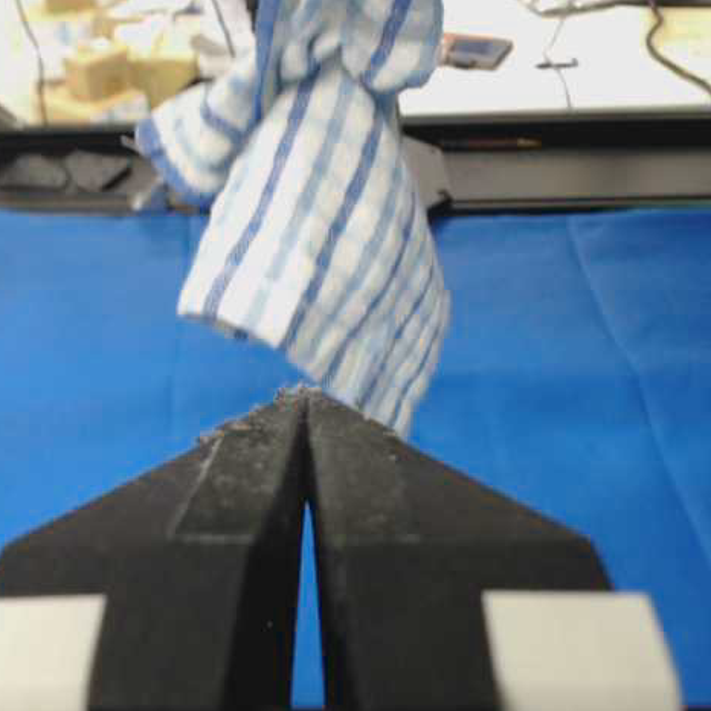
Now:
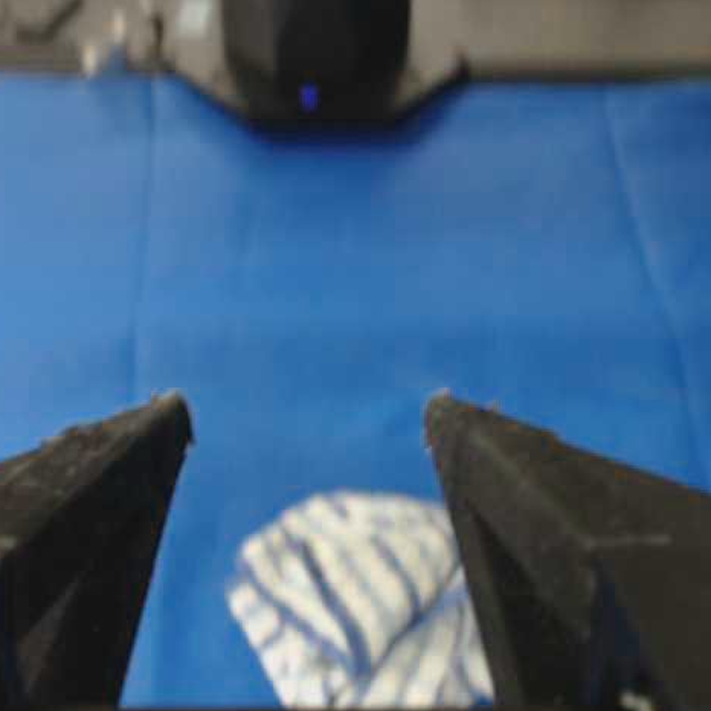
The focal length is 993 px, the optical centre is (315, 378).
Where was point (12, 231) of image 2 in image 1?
[72, 321]
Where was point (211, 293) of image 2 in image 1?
[239, 360]
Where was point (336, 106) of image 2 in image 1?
hidden
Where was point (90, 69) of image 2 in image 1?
[138, 210]
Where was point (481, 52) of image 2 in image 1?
[461, 194]
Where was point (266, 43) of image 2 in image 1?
hidden
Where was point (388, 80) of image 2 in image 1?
hidden
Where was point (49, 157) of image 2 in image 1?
[103, 271]
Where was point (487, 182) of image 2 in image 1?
[471, 280]
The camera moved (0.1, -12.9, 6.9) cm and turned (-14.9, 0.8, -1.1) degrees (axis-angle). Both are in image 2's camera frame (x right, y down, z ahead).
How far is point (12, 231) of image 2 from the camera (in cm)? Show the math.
Match in image 1: (72, 321)
Lens distortion: small
Without the rotation = (72, 321) rotated by (14.9, -0.8, 1.1) degrees = (48, 46)
Shift in y = 46 - 231 = -185 px
Pixels from centre = 46 - 378 = -332 px
Depth = (focal length * move down - pixels from centre * move ahead) / shift = (993 * (-12.9) - (-332) * 6.9) / (-185) = (-12809.7 - (-2290.8)) / (-185) = -10518.9 / (-185) = 56.9 cm
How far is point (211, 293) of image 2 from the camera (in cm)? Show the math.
Match in image 1: (239, 360)
Lens distortion: small
Without the rotation = (239, 360) rotated by (14.9, -0.8, 1.1) degrees = (225, 93)
Shift in y = 93 - 293 = -200 px
Pixels from centre = 93 - 378 = -285 px
Depth = (focal length * move down - pixels from centre * move ahead) / shift = (993 * (-12.9) - (-285) * 6.9) / (-200) = (-12809.7 - (-1966.5)) / (-200) = -10843.2 / (-200) = 54.2 cm
